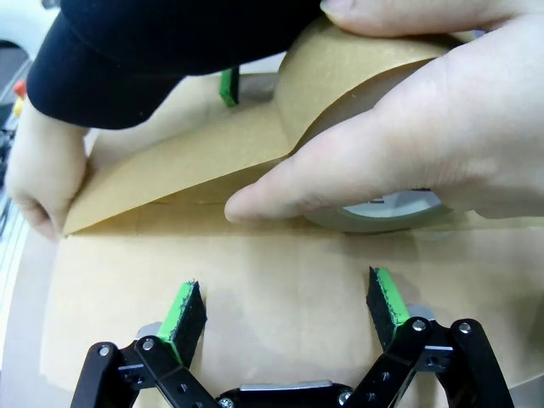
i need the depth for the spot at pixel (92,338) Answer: 22.8 cm
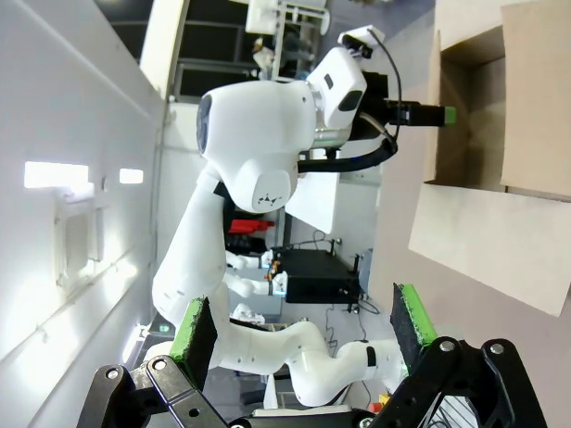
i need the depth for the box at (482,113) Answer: 53.8 cm
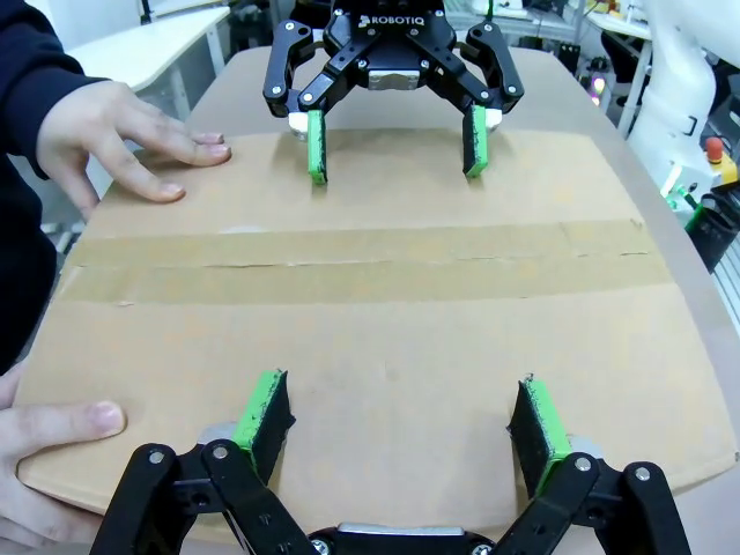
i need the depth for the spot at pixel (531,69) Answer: 58.8 cm
